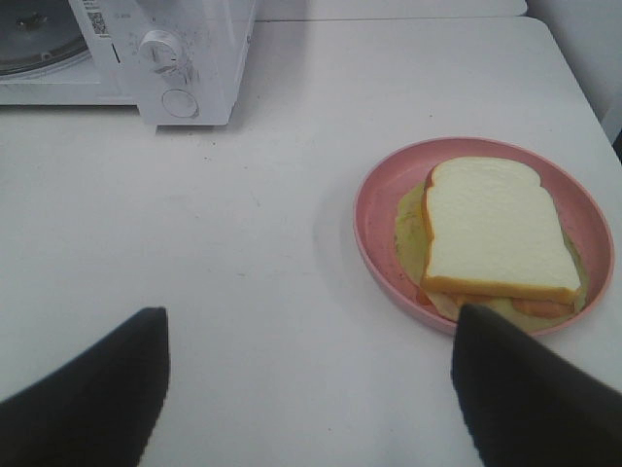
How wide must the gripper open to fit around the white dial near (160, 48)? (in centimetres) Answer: 3.3 centimetres
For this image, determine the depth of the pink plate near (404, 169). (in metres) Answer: 0.475 metres
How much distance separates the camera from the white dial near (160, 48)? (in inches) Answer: 17.3 inches
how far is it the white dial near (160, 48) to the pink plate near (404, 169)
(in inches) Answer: 9.9 inches
